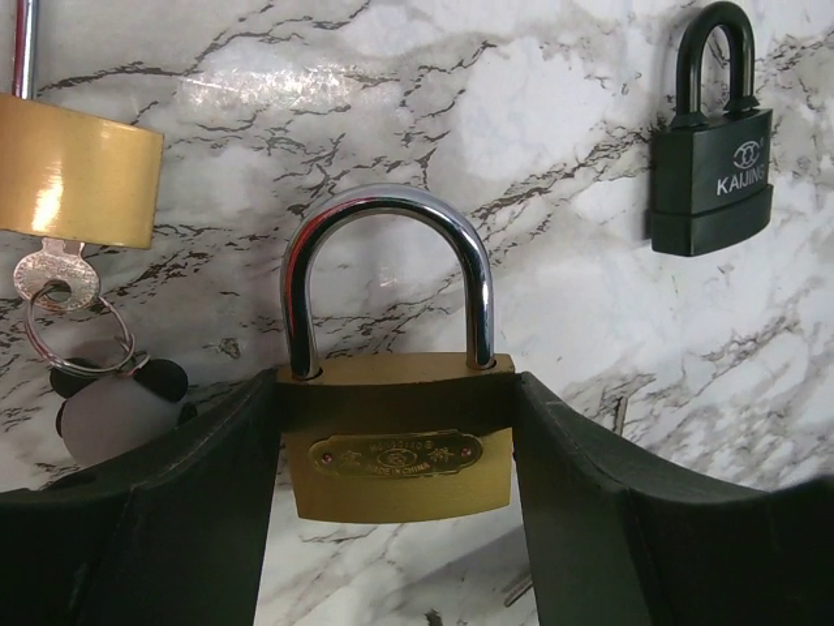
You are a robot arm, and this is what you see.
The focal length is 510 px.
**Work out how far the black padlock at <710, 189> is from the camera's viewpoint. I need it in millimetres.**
Estimated at 192 millimetres.

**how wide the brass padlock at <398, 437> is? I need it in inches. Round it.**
My estimate is 2 inches.

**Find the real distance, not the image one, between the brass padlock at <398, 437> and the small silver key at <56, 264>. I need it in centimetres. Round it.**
Approximately 9 centimetres.

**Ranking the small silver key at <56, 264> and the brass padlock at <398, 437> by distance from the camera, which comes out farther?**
Probably the brass padlock.

